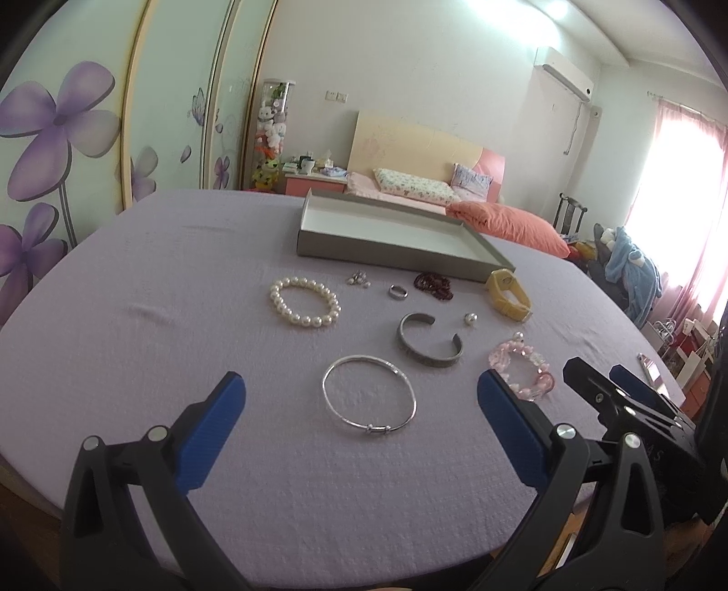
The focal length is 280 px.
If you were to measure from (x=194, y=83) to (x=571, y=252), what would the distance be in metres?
2.923

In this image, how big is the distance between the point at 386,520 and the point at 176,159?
1388mm

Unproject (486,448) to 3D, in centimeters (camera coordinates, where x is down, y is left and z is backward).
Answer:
(11.4, -9.3, -17.3)

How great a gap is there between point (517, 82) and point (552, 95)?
510mm

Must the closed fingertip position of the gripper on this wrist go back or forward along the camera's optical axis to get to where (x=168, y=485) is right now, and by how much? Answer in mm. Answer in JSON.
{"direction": "back", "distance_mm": 88}

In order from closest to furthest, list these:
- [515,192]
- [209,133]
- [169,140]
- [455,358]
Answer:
[455,358]
[169,140]
[209,133]
[515,192]

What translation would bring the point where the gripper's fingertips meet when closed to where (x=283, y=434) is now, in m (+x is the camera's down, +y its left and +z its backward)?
(0.052, 0.050, -0.025)

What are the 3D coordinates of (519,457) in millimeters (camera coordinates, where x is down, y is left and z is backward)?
(52, -50, -68)

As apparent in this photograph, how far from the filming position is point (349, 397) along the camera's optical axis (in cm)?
19.2

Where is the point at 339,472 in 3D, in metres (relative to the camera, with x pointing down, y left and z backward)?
(0.105, 0.014, -0.143)

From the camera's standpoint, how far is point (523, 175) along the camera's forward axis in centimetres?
241.0

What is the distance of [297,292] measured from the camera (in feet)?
0.914

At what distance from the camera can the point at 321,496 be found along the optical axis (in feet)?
0.420

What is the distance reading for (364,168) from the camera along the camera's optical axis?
7.085 feet

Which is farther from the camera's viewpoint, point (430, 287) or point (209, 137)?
point (209, 137)

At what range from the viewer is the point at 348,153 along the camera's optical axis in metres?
2.132

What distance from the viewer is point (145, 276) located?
238mm

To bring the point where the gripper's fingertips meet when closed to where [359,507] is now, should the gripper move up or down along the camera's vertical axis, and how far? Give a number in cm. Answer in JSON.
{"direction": "down", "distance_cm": 8.6}

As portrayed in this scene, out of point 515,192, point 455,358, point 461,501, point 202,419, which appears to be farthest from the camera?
point 515,192

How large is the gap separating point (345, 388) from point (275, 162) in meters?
2.159

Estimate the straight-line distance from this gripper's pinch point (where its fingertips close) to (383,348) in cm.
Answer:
11.2

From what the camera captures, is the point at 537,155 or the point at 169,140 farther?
the point at 537,155

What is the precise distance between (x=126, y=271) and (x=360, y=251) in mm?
291

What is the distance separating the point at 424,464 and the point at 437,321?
0.163 meters

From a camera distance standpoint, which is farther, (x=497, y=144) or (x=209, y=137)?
(x=497, y=144)

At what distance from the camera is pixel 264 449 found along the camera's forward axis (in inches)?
5.66

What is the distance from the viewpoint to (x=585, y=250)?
1893mm
